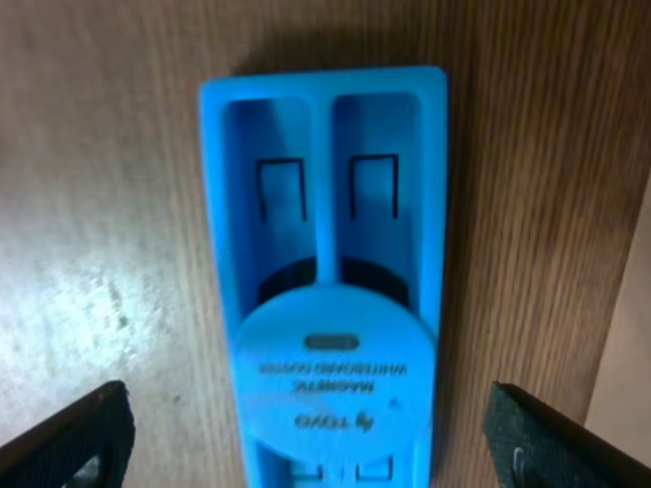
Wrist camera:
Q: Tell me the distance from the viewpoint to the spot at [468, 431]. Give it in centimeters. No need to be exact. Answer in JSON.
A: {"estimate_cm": 15}
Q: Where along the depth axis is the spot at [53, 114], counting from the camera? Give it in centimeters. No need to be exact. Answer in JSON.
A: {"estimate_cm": 11}
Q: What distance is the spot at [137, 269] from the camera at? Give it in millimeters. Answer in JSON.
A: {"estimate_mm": 130}
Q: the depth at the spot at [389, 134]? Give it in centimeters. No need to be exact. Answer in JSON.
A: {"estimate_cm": 10}
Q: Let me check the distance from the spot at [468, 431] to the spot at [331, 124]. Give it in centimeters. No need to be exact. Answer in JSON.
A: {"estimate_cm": 11}
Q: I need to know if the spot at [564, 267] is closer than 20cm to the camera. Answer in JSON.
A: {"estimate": true}
